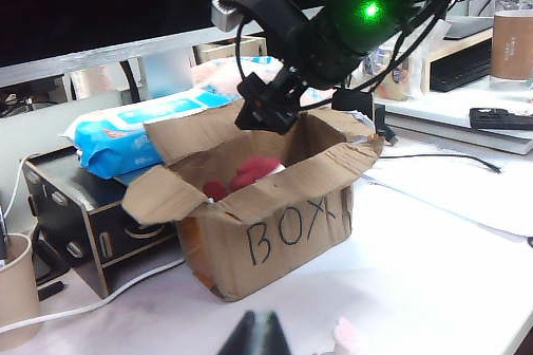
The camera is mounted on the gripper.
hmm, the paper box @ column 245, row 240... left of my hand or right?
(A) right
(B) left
(B)
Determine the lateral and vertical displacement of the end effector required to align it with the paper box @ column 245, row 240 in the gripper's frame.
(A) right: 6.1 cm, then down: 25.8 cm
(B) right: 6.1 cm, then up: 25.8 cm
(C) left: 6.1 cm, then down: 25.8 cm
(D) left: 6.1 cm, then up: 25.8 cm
(C)
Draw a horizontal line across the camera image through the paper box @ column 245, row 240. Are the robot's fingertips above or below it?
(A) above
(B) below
(B)
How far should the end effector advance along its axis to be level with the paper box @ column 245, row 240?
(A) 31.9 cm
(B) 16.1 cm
(A)
